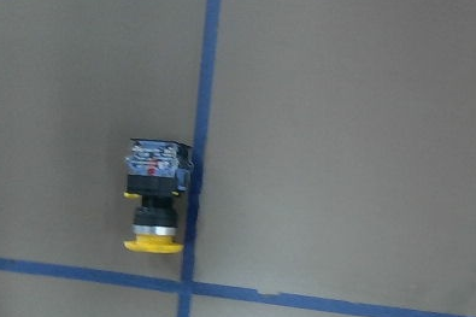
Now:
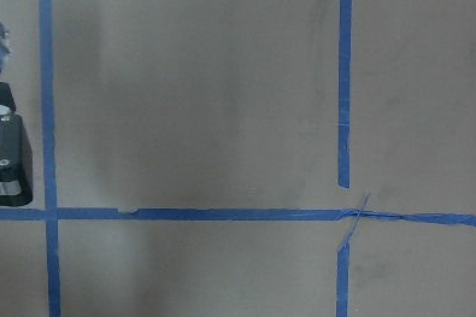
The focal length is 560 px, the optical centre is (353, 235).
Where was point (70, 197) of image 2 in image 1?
[208, 271]
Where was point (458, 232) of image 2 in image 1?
out of view
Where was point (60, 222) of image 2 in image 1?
[194, 297]
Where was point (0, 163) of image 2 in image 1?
moved
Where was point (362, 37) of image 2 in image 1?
out of view
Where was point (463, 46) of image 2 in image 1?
out of view
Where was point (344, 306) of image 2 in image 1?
out of view
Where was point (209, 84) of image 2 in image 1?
[378, 160]
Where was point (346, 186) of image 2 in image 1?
out of view
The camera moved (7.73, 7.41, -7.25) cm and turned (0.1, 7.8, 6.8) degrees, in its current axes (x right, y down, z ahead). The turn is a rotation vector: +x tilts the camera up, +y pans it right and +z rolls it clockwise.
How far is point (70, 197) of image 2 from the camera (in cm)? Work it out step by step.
Same point in image 1: (208, 271)
Lens distortion: small
Without the rotation = (208, 271) rotated by (-0.1, -7.8, -6.8) degrees = (129, 296)
Parallax in y = 296 - 197 = 99 px
Pixels from centre = 296 - 235 = 61 px
Depth = (focal length · move down - pixels from centre · move ahead) / parallax = (560 · 7.41 - 61 · (-7.25)) / 99 = (4149.6 - (-442.25)) / 99 = 4591.85 / 99 = 46.4 cm
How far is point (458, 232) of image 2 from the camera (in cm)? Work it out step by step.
Same point in image 1: out of view, so can't triangulate
Depth ≈ 48.8 cm
